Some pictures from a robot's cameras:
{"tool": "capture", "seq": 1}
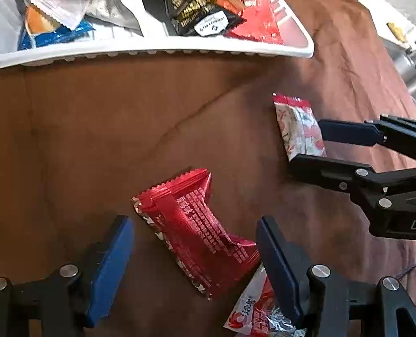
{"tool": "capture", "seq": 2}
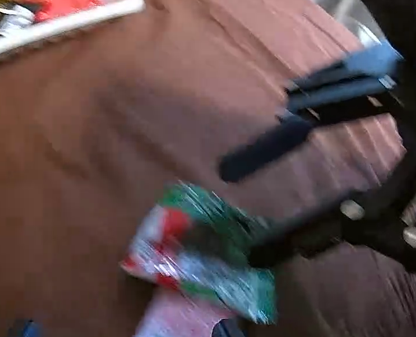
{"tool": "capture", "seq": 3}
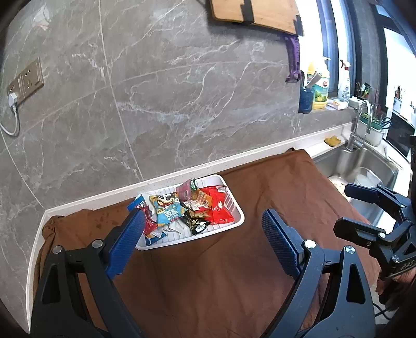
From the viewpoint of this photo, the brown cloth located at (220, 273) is 30 cm away.
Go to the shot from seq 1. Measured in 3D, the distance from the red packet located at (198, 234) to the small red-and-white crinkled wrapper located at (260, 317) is 6 cm.
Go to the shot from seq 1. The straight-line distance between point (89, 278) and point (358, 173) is 14 cm.
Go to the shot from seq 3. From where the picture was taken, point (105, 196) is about 46 cm away.
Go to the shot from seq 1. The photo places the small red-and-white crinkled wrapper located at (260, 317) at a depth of 13 cm.
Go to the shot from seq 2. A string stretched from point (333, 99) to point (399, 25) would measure 6 cm.
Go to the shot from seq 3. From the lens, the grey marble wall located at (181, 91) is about 38 cm away.
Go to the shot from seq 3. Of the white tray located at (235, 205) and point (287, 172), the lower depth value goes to the white tray located at (235, 205).
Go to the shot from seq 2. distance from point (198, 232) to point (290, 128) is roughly 7 cm
